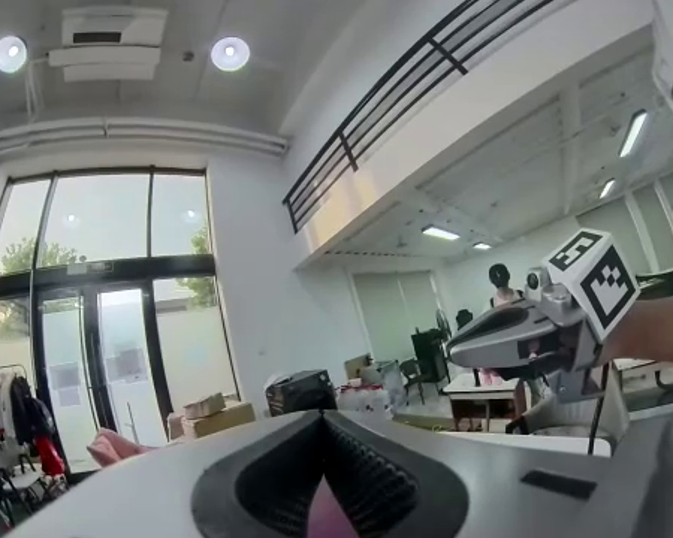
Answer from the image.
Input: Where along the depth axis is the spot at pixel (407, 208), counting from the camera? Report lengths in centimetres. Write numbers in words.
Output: Three hundred fourteen centimetres.
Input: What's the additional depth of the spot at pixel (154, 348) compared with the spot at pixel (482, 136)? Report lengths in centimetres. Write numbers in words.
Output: Fifty-six centimetres.
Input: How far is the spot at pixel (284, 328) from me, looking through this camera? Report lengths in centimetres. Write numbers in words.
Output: Three hundred twelve centimetres.
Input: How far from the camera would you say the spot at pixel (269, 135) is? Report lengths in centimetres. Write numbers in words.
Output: Three hundred eighty centimetres.
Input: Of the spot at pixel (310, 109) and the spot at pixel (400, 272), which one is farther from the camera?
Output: The spot at pixel (400, 272).
